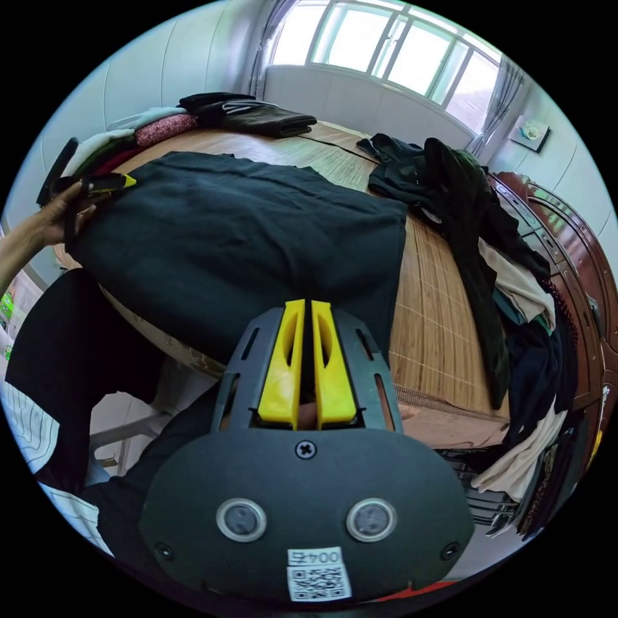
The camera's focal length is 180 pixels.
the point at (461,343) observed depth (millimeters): 211
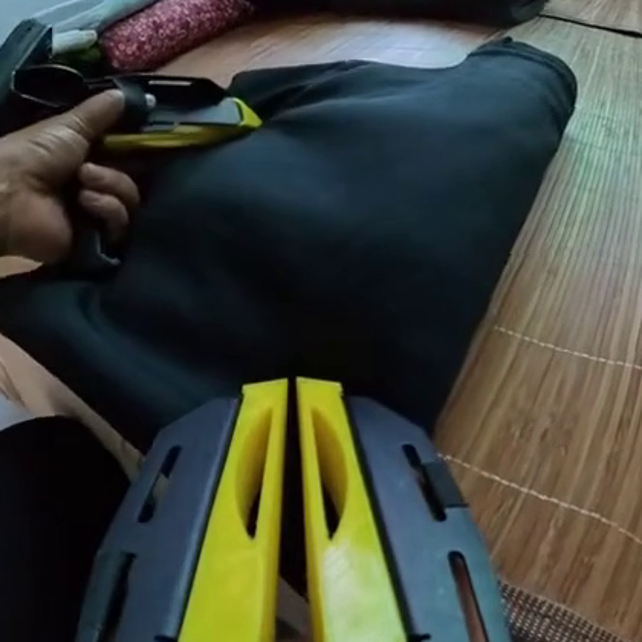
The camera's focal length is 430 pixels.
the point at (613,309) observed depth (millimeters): 182
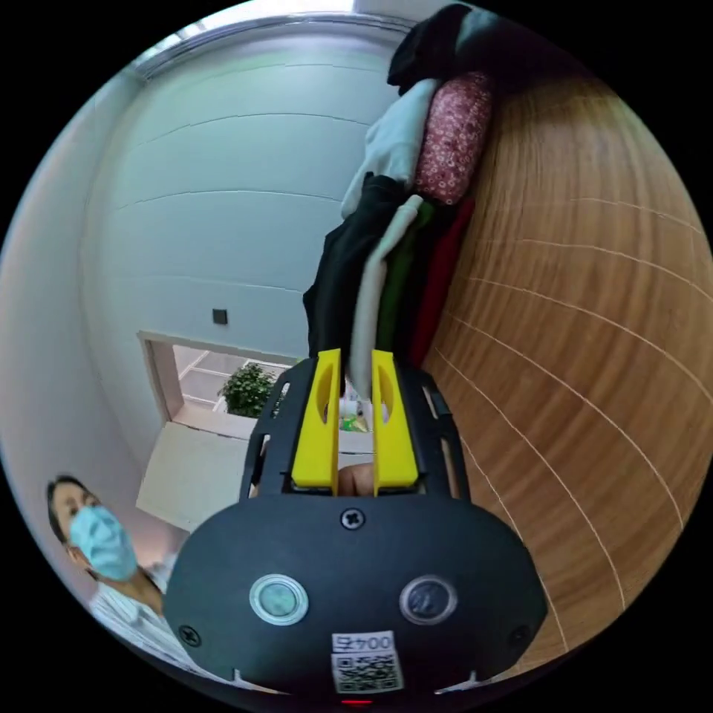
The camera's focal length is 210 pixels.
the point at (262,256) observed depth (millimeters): 1044
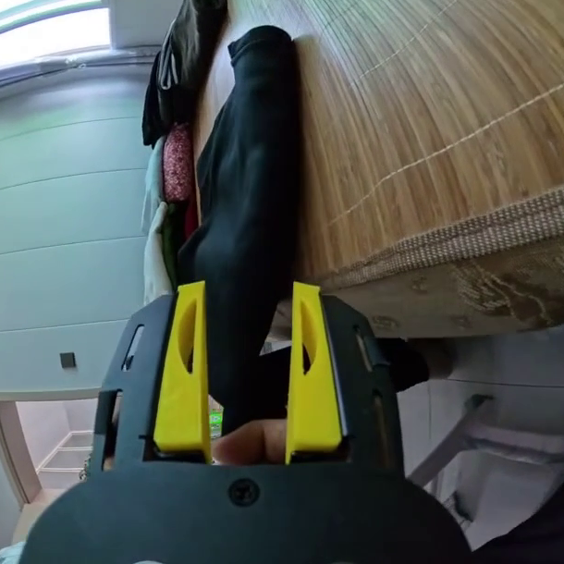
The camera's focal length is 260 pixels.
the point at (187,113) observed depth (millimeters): 769
